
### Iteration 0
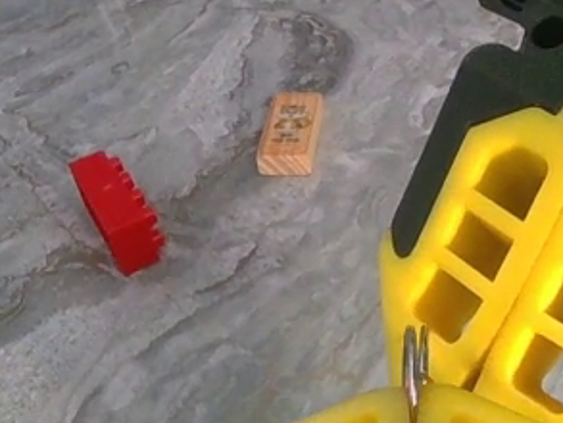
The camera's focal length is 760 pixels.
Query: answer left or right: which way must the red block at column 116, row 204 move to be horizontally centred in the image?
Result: Right.
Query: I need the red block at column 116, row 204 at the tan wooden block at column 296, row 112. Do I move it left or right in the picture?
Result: Right.
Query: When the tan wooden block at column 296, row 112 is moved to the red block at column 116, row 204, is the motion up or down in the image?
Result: Down.
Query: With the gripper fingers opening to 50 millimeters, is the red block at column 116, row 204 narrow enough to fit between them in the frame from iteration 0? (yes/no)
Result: Yes.
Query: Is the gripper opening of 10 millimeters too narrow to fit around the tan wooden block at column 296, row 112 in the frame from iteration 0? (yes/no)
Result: Yes.

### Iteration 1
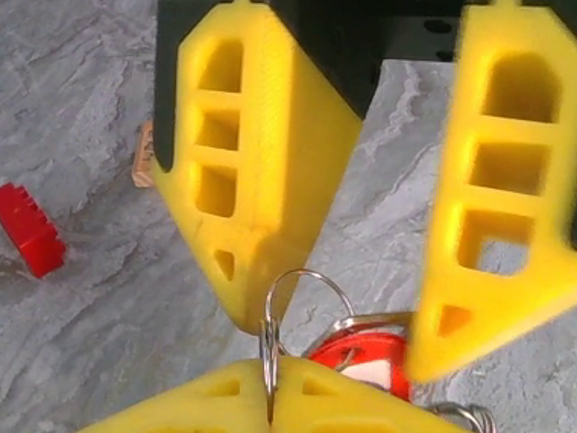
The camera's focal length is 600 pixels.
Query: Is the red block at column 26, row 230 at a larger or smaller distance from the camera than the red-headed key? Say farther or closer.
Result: Farther.
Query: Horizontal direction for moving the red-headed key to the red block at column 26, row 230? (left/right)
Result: Left.
